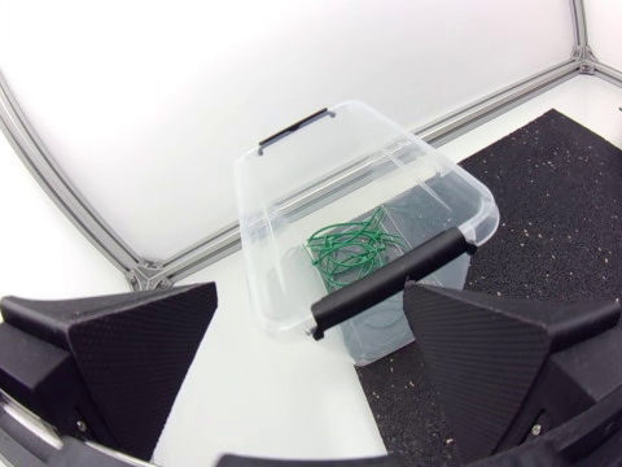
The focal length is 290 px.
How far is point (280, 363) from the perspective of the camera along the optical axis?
0.36 metres

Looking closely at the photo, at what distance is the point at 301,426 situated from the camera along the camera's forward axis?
293 millimetres

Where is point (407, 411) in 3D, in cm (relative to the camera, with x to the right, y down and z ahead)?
(9.9, 18.7, 25.4)

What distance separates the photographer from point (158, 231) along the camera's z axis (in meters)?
0.55

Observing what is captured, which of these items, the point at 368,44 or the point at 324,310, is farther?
the point at 368,44

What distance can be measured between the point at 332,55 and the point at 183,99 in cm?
25.8

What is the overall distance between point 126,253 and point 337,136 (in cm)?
47.7

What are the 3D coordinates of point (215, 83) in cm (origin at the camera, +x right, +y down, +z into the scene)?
(-15.3, -23.7, 40.9)

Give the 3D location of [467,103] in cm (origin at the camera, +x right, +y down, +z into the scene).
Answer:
(34.1, -27.6, 52.6)

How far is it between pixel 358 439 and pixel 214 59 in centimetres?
54.8

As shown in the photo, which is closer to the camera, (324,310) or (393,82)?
(324,310)

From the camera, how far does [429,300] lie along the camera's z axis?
0.09 m

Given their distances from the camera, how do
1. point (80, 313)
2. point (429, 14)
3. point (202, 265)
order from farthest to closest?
point (202, 265)
point (429, 14)
point (80, 313)

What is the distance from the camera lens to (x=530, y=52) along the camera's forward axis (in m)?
0.47

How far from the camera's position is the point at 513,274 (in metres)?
0.30

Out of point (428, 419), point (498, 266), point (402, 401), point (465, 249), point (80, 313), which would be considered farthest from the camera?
point (498, 266)

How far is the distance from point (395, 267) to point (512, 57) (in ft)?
2.21

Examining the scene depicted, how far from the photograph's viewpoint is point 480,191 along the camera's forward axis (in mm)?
180

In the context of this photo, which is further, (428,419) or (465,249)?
(428,419)

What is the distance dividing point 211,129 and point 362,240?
30.7 centimetres

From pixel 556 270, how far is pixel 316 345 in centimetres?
32.2

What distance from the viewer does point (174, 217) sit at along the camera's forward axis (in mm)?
538

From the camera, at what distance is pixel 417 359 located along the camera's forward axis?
288 mm
